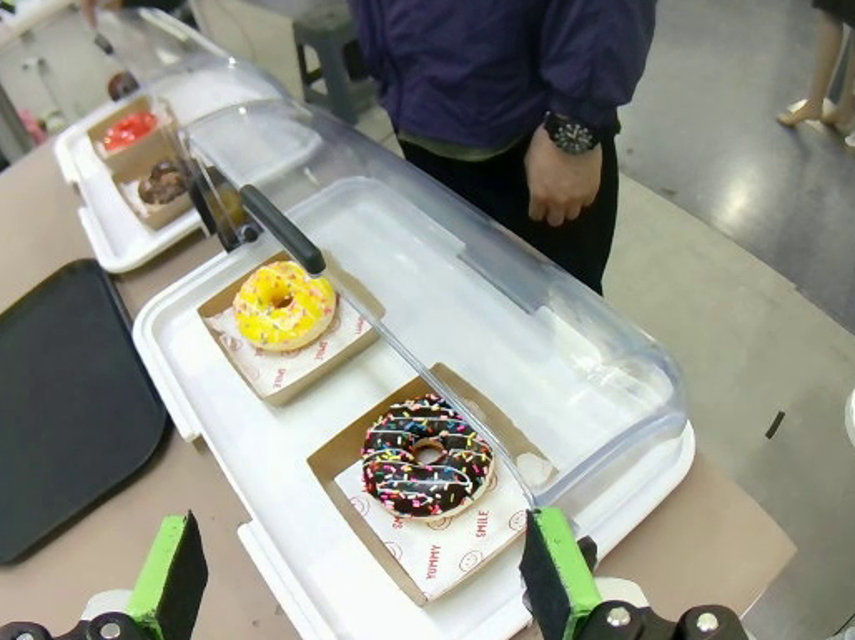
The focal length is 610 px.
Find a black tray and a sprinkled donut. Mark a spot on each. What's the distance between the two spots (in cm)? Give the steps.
Black tray: pixel (55, 409), depth ≈ 56.5 cm
Sprinkled donut: pixel (436, 489), depth ≈ 39.8 cm
Difference across the image ≈ 38.1 cm
Depth difference = 56.5 - 39.8 = 16.7 cm
Total distance = √(difference across the image² + depth difference²) = √(38.1² + 16.7²) = 41.6 cm
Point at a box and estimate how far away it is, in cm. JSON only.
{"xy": [276, 376], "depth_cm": 51.0}
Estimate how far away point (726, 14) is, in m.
2.20
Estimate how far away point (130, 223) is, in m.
0.70
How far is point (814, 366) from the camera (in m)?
1.17
